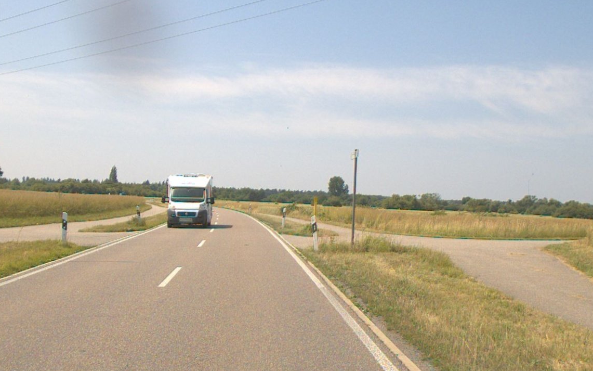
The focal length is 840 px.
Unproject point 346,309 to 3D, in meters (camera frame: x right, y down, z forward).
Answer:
(0.71, 1.66, 11.82)

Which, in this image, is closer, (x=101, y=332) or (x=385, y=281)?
(x=101, y=332)

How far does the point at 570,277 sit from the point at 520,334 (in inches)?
402

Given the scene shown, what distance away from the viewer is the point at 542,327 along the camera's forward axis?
427 inches

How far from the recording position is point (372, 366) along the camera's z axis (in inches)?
308

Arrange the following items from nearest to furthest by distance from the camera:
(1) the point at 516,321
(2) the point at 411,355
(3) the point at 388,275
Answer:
(2) the point at 411,355 → (1) the point at 516,321 → (3) the point at 388,275

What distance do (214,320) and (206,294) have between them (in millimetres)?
2751

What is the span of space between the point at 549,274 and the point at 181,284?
9.35m

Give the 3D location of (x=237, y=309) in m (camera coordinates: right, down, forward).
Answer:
(-0.82, 1.64, 11.60)

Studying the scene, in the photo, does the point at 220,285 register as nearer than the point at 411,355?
No

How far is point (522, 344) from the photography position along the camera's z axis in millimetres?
9248

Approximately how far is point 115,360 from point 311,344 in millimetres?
2159

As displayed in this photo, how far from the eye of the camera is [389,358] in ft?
26.9

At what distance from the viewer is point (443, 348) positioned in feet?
28.6

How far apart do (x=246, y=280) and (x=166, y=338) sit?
21.1 ft

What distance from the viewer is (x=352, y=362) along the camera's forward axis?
26.0 feet

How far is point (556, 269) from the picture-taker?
21553mm

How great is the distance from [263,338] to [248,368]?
1711 millimetres

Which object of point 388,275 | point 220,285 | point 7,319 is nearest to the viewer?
point 7,319

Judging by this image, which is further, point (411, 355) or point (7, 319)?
point (7, 319)

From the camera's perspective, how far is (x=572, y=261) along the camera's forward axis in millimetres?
23790

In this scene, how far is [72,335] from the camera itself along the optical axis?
9.17 metres

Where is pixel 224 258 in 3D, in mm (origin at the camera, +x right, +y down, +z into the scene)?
(-1841, 1780, 21442)
